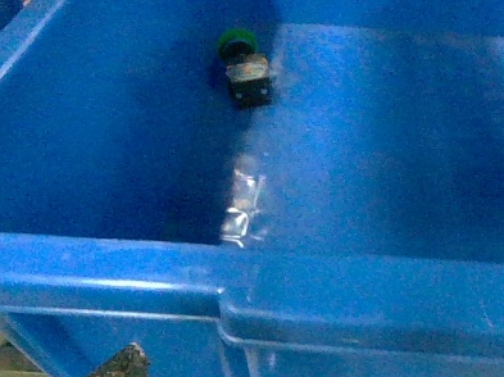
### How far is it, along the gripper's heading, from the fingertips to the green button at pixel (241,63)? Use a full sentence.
The fingertips would draw level with the green button at pixel (241,63) after a forward move of 410 mm.

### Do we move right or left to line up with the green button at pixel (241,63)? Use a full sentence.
With respect to the fingers, the green button at pixel (241,63) is located on the left.

